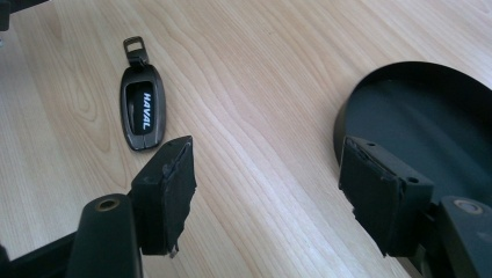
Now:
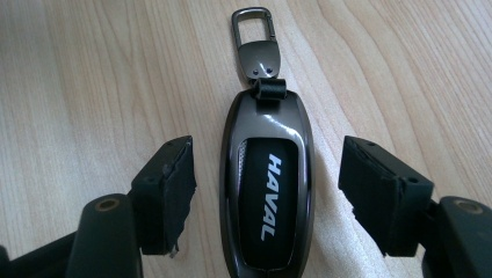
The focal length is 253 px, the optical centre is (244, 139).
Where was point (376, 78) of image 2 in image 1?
[198, 57]
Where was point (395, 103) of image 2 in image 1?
[207, 66]
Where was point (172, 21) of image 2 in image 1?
[94, 49]
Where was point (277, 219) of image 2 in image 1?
[150, 119]
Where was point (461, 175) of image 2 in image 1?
[241, 89]
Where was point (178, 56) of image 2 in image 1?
[98, 64]
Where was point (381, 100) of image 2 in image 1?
[201, 65]
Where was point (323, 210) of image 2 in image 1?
[176, 116]
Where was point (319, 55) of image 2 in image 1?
[169, 52]
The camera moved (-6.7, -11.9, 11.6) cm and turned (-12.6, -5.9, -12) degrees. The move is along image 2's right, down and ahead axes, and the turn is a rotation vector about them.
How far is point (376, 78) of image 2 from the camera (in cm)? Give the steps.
Same point in image 1: (198, 57)
Lens distortion: small
With the camera's turn undone = (198, 57) rotated by (12.6, 5.9, 12) degrees = (247, -15)
Parallax in x = 247 - 376 = -129 px
Pixels from centre = 247 - 244 = 3 px
Depth = (focal length * move right - pixels from centre * move ahead) / parallax = (253 * (-6.7) - 3 * 11.6) / (-129) = (-1695.1 - 34.8) / (-129) = -1729.9 / (-129) = 13.4 cm
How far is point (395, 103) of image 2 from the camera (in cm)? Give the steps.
Same point in image 1: (207, 66)
Lens distortion: small
With the camera's turn undone = (207, 66) rotated by (12.6, 5.9, 12) degrees = (254, -2)
Parallax in x = 254 - 395 = -141 px
Pixels from centre = 254 - 244 = 10 px
Depth = (focal length * move right - pixels from centre * move ahead) / parallax = (253 * (-6.7) - 10 * 11.6) / (-141) = (-1695.1 - 116) / (-141) = -1811.1 / (-141) = 12.8 cm
